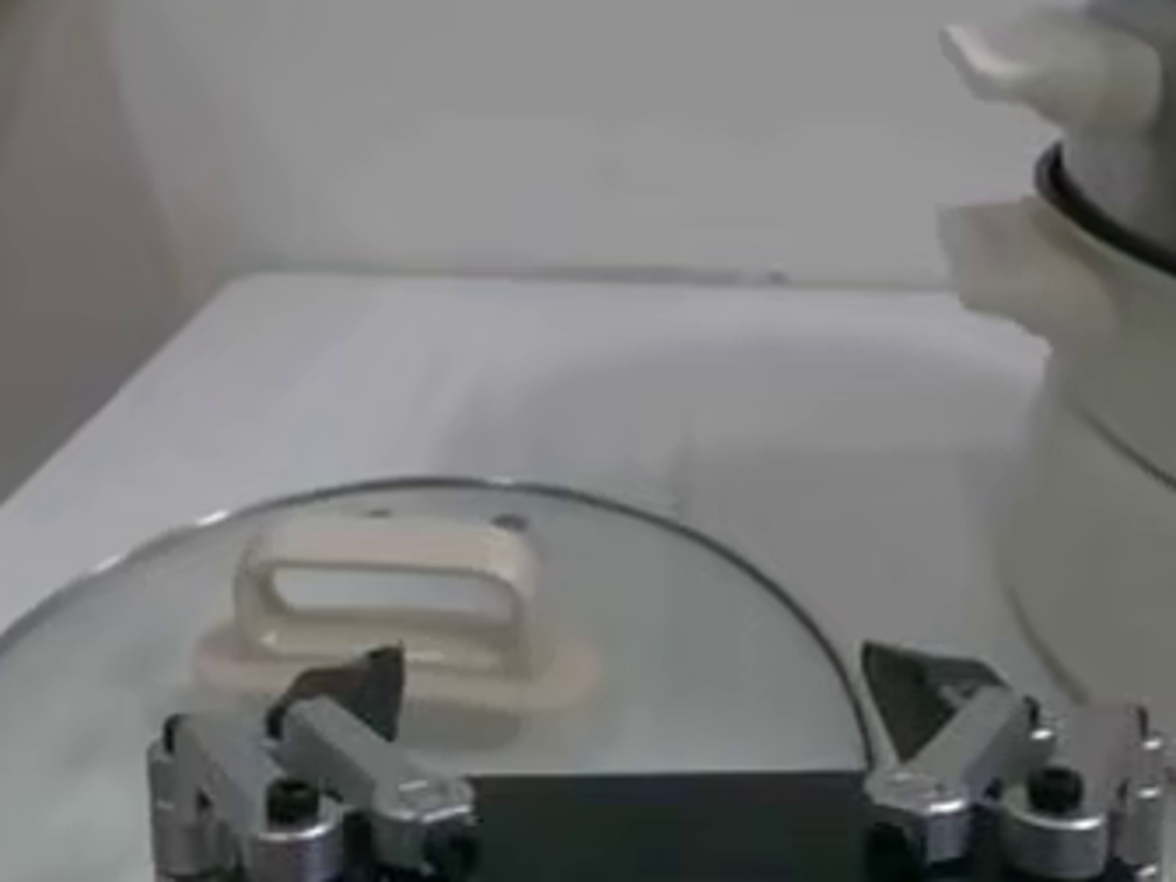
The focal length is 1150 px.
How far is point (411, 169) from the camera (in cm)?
69.1
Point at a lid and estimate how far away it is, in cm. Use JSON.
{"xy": [523, 589], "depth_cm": 31.2}
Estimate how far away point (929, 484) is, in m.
0.49
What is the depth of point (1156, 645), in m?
0.31
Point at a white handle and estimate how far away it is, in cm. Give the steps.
Location: (1062, 64)
Endpoints: (960, 71), (1160, 71)
Size in pixels = 1160 − 960 = 200 px
Physical size ≈ 4.8 cm
Distance = focal length × physical size / size in pixels = 1150 × 4.8 / 200 = 27.6 cm
